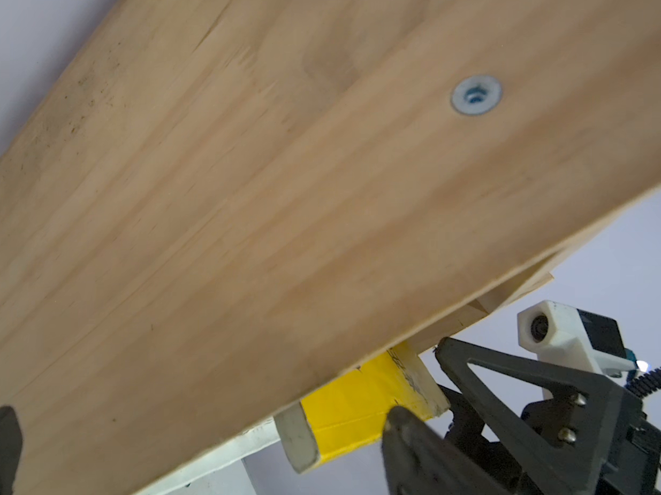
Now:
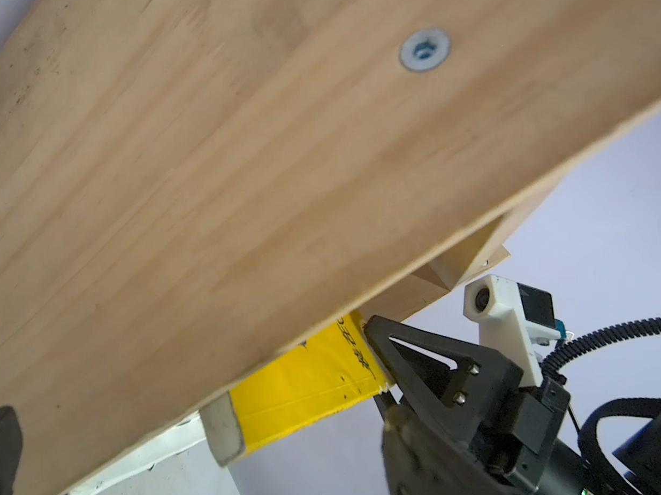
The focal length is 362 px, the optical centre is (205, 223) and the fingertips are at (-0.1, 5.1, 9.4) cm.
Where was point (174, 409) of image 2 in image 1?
[230, 428]
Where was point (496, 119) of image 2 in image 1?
[550, 163]
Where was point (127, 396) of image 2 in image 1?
[181, 415]
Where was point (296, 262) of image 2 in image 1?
[350, 291]
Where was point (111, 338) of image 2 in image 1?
[166, 357]
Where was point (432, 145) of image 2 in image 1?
[488, 185]
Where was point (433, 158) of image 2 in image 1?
[487, 198]
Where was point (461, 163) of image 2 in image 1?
[519, 204]
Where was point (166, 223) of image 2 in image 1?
[220, 250]
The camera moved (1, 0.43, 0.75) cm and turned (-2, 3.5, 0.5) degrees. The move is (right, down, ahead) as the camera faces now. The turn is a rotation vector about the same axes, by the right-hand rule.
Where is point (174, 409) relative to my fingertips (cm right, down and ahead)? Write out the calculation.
Same point in image 1: (230, 428)
Lens distortion: small
Without the rotation = (230, 428) rotated by (2, -3.5, -0.5) degrees = (209, 411)
Shift in x = 209 - 174 = 35 px
Pixels from centre = 209 - 205 = 4 px
Depth = (focal length * move right - pixels from centre * move ahead) / shift = (362 * 1 - 4 * 0.75) / 35 = (362 - 3) / 35 = 359 / 35 = 10.3 cm
Right of the camera: about -0.9 cm
Down from the camera: about 5.0 cm
From the fingertips = (right, down, depth) - fingertips = (-0.9, 5.0, 10.3) - (-0.1, 5.1, 9.4) = (-0.8, -0.1, 0.9) cm
Between the fingers? maybe
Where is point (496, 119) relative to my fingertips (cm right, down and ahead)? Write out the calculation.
Same point in image 1: (550, 163)
Lens distortion: small, but non-square pixels can throw off triangulation
Estimated depth: about 7.6 cm
Right of the camera: about 6.1 cm
Down from the camera: about -2.0 cm
From the fingertips = (right, down, depth) - fingertips = (6.1, -2.0, 7.6) - (-0.1, 5.1, 9.4) = (6.2, -7.1, -1.8) cm
Between the fingers? no
